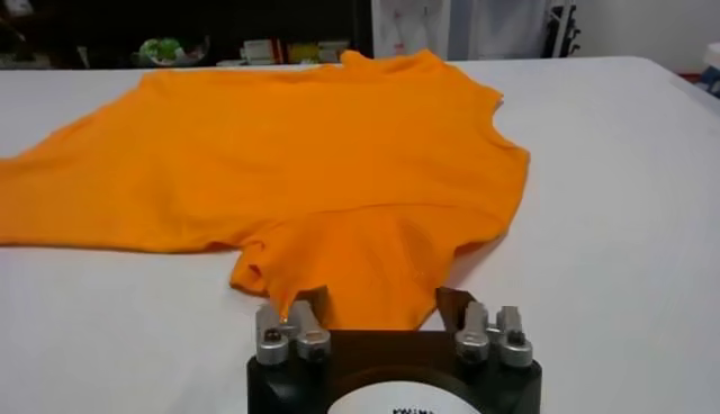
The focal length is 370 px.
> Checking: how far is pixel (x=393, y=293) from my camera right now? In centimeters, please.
22.9 centimetres
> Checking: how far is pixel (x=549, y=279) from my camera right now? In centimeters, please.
24.0 centimetres
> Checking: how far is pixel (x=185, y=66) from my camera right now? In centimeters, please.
176.7 centimetres
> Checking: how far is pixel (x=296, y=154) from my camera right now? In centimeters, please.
38.8 centimetres
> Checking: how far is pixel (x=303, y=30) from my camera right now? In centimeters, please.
180.7 centimetres
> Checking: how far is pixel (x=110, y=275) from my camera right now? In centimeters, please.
26.6 centimetres
